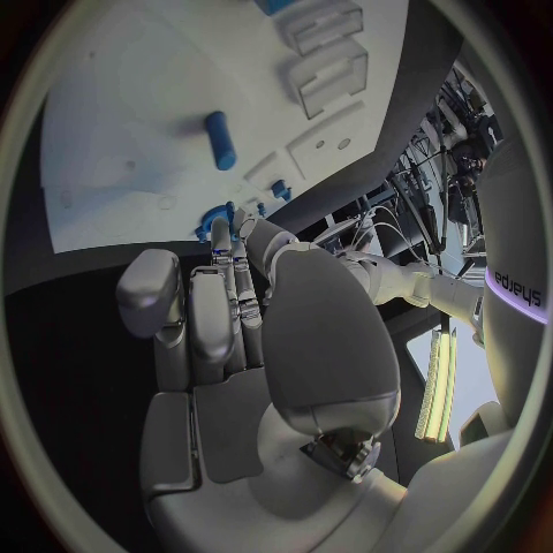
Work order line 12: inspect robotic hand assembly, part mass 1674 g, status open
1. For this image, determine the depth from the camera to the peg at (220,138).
0.089 m.
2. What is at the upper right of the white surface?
Clear open boxes
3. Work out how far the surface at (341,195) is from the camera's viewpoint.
0.474 m.
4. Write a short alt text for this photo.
A grey robotic hand reaches toward small blue parts on a white work surface.
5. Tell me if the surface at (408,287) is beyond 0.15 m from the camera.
Yes.
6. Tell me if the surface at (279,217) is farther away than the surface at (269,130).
Yes.
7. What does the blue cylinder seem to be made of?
Plastic
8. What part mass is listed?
1674 g
